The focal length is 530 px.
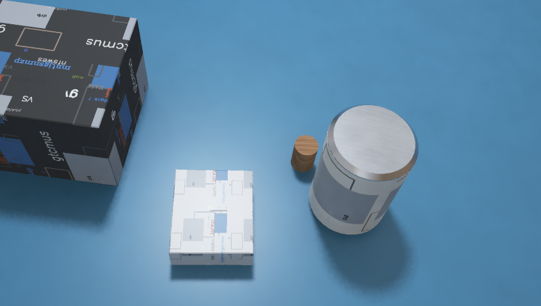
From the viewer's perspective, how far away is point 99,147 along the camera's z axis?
443mm

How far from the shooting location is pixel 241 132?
54.4 centimetres

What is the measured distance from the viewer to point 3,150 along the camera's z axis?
18.24 inches

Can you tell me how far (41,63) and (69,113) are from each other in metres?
0.061

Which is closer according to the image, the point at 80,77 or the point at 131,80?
the point at 80,77

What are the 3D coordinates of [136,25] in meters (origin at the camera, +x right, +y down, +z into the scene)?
(-0.124, -0.118, 0.487)

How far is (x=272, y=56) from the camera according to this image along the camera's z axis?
60.5 centimetres

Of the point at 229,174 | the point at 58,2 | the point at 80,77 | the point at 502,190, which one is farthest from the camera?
the point at 58,2

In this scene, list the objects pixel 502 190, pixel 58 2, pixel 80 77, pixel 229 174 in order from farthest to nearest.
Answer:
pixel 58 2 → pixel 502 190 → pixel 229 174 → pixel 80 77

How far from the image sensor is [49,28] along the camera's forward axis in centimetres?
47.0

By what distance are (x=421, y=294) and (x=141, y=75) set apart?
0.340 metres

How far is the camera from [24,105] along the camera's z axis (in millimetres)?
423

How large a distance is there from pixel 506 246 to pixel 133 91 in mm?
386

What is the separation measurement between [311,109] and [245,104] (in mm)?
71

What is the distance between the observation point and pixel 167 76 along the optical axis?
0.576 meters

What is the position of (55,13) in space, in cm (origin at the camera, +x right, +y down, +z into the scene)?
(-19.6, -12.8, 48.1)

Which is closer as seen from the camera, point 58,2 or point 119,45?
point 119,45

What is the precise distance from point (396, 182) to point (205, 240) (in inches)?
6.53

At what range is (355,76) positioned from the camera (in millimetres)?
599

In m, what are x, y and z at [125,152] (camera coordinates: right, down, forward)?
(-0.141, 0.000, 0.511)

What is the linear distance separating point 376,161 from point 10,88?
302mm

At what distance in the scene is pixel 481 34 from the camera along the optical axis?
25.79 inches
